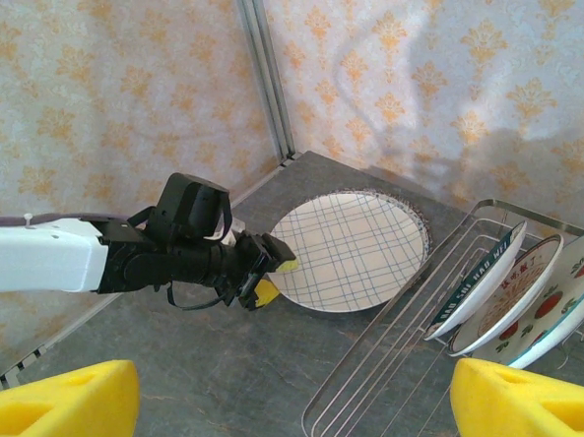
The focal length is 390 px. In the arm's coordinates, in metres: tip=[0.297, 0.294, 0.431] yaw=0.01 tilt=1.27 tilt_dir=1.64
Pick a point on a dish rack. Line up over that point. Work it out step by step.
Dish rack: at (368, 394)
Spot straight below the gripper: below the image
Error right in the image ~ 0.018 m
Error up in the image ~ 0.169 m
Image right, in the arm's axes = (cos(yaw), sin(yaw)) = (cos(0.01), sin(0.01)) = (1.000, 0.010)
Image up, in the arm's axes = (-sin(yaw), cos(yaw)) = (-0.010, 1.000)
Move = error right * image right + error up * image up = 0.018 * (1.000, 0.010) + 0.169 * (-0.010, 1.000) = (0.016, 0.169) m
Goal = tip + move = (0.297, 0.294) + (0.016, 0.169) = (0.313, 0.463) m
Distance to move = sqrt(0.016**2 + 0.169**2) = 0.170 m
Lined up before moving (within 0.02 m)? 0.170 >= 0.02, so no
